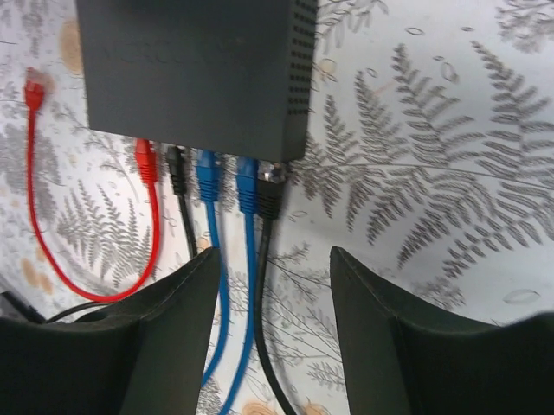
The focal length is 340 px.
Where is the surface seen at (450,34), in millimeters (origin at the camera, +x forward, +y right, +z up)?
(133, 68, 70)

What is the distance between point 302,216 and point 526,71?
0.116 metres

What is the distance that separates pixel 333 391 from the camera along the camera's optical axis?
21.0cm

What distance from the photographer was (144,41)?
7.27 inches

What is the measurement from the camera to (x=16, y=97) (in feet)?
1.089

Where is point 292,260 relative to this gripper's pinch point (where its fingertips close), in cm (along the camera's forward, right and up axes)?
(5.2, 1.0, -1.0)

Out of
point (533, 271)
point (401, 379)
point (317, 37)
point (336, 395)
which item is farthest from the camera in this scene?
point (336, 395)

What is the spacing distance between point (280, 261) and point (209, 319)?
0.284 ft

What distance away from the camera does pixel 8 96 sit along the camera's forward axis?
1.116ft

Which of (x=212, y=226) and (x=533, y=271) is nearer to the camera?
(x=533, y=271)

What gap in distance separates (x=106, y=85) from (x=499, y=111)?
0.212 metres

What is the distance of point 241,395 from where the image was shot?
0.847 feet

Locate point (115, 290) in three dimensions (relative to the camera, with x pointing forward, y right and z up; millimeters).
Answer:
(320, -153, -74)

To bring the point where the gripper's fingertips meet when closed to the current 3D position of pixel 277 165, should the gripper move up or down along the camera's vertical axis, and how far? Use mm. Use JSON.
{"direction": "up", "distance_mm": 43}

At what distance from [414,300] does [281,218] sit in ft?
0.382

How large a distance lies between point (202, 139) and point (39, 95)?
0.222 m

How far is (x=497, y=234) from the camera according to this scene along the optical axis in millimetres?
142

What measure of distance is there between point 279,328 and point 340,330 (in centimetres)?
10.7

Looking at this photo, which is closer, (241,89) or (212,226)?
(241,89)

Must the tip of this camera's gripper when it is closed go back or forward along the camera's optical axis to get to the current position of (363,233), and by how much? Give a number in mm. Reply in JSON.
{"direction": "forward", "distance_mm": 24}

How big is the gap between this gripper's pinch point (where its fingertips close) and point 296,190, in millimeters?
51

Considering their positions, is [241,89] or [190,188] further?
[190,188]

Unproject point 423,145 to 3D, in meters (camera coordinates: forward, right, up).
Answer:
(0.148, 0.064, 0.029)

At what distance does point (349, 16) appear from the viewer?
5.95 inches

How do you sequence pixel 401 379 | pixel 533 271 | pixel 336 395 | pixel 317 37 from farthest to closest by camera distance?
pixel 336 395 → pixel 317 37 → pixel 533 271 → pixel 401 379

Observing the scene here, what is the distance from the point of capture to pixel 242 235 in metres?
0.217

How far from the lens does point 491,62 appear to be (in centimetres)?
12.8
